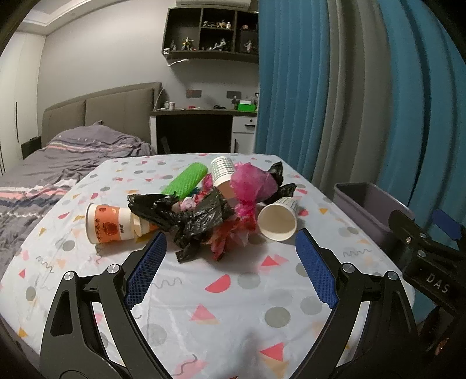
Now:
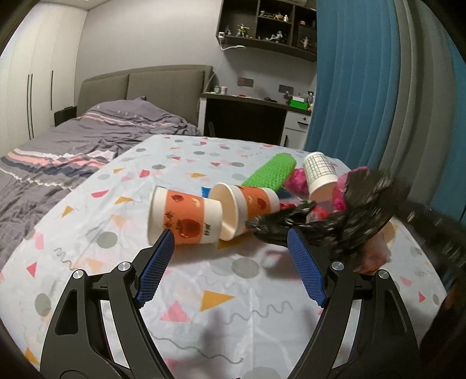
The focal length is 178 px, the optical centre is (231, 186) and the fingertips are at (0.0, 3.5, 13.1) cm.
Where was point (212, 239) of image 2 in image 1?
[128, 235]
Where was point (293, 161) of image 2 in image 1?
[203, 168]
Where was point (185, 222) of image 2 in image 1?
[107, 225]
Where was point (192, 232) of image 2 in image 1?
[113, 231]
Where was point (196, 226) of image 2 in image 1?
[114, 227]
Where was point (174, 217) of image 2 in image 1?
[100, 222]
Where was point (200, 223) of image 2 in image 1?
[116, 224]
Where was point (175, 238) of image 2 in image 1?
[104, 237]
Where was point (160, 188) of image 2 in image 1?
[92, 205]
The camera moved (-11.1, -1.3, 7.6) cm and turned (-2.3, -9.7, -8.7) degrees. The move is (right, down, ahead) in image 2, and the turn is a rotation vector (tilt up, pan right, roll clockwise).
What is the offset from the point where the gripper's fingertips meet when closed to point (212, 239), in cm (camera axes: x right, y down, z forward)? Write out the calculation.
Match in image 1: (128, 235)
Lens distortion: too large to triangulate
Depth by eye ~ 19.0 cm
Right of the camera ~ -2.1 cm
Down from the camera ~ 5.9 cm
From the fingertips = (right, down, depth) - fingertips = (-2.1, 5.9, 19.0) - (0.0, 3.5, 13.1) = (-2.1, 2.4, 5.9) cm
Would closing now pinch that exact spot? no
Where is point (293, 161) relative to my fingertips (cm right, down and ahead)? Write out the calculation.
Match in image 1: (203, 168)
Lens distortion: too large to triangulate
Depth by eye ~ 34.2 cm
Right of the camera ~ 12.5 cm
Down from the camera ~ -5.0 cm
From the fingertips = (right, down, depth) - fingertips = (12.5, -5.0, 34.2) - (0.0, 3.5, 13.1) = (12.5, -8.5, 21.1) cm
Would closing now pinch that exact spot? no
